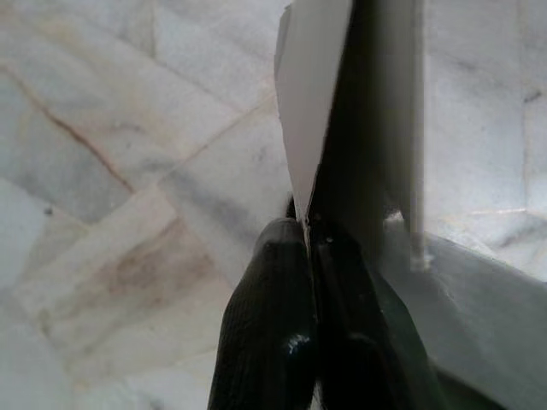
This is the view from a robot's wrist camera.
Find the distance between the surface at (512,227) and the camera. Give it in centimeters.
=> Somewhere near 64.3 cm.
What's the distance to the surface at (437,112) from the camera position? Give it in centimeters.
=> About 63.0 cm.
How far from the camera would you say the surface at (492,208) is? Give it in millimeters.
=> Around 641 mm.
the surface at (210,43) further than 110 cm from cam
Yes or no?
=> no
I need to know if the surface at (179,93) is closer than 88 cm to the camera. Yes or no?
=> yes
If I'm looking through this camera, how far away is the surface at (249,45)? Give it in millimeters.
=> Roughly 630 mm from the viewpoint.
